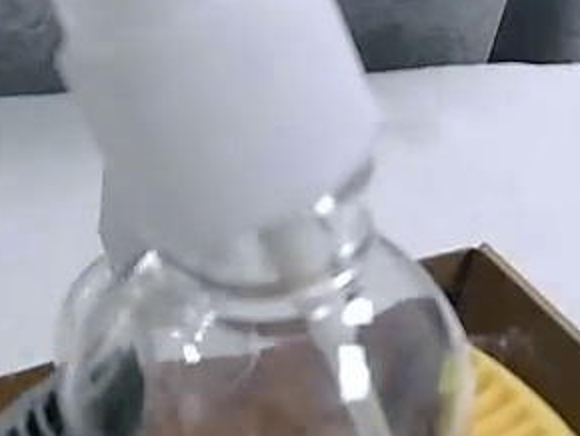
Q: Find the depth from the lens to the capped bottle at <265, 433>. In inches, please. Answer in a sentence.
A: Measured from the camera, the capped bottle at <265, 433> is 3.5 inches away.
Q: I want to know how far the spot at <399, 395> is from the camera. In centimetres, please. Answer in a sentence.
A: In camera coordinates, the spot at <399, 395> has a depth of 9.2 centimetres.
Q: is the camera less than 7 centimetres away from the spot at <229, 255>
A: no
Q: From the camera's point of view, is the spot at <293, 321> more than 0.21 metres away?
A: no
